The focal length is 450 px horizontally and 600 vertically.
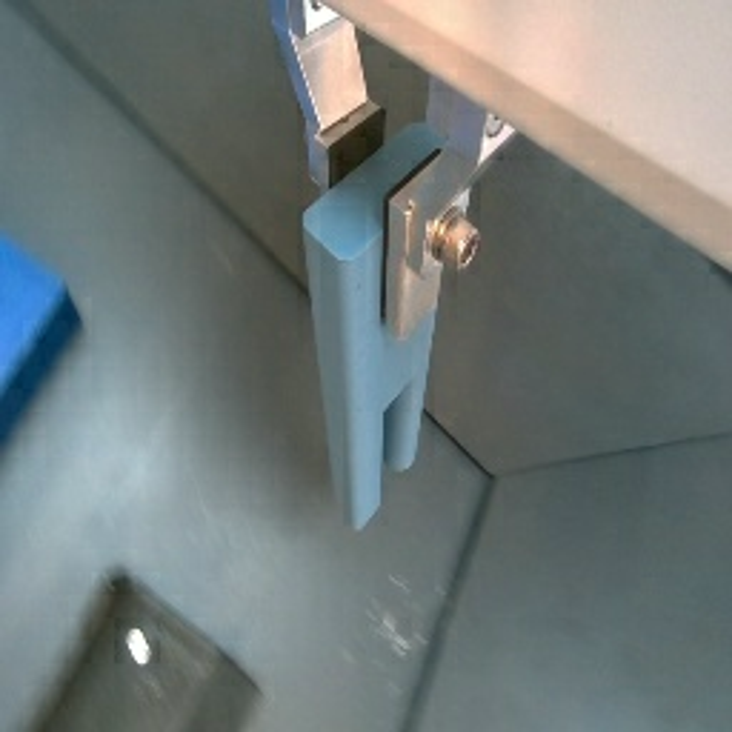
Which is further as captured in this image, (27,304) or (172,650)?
(172,650)

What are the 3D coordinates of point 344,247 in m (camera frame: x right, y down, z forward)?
(-0.004, -0.025, 0.125)

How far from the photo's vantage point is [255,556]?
1.074 ft

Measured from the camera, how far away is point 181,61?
0.340 m

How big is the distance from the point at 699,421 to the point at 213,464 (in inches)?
15.26

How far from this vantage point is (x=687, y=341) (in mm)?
343

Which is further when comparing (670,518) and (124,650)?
(670,518)

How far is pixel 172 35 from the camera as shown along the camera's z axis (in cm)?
33.5

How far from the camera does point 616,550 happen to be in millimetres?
345

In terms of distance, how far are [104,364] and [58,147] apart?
0.135m

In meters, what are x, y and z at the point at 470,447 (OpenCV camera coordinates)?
(0.101, 0.055, 0.399)

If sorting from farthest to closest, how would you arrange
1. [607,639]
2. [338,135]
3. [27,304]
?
[607,639] > [27,304] > [338,135]

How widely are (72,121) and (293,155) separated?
17.4 cm

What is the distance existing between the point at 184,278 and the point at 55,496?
0.475ft

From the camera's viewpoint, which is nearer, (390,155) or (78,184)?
(390,155)

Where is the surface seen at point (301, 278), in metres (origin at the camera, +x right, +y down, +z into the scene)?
(-0.047, -0.055, 0.377)

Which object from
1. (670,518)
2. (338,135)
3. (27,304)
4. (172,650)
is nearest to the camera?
(338,135)

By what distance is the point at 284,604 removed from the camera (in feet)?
1.074

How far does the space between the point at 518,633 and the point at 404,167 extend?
11.99 inches

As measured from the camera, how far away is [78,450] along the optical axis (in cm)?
30.1

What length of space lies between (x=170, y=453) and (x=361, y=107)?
25.4 centimetres

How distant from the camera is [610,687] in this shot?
0.306 meters

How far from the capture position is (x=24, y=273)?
0.268 m
